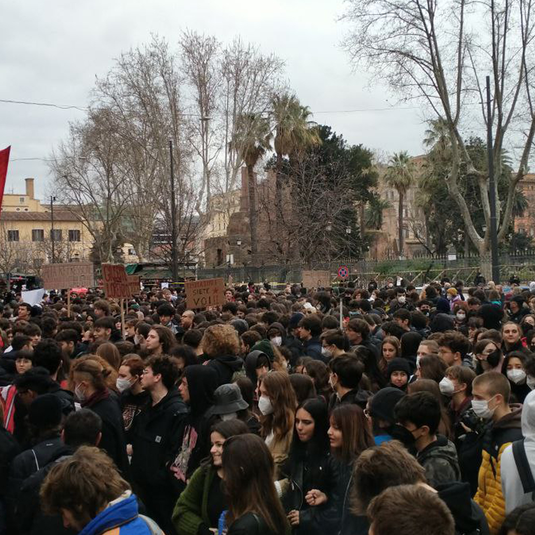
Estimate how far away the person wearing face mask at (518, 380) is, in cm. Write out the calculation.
Endpoints: (516, 350), (519, 403)
Physical span ≈ 40.1 cm
Span in pixels = √((519 - 516)² + (403 - 350)²) = 53 px
Focal length ≈ 850 px
Distance from the camera = focal length · physical span / span in pixels = 850 · 40.1 / 53 = 643.1 cm
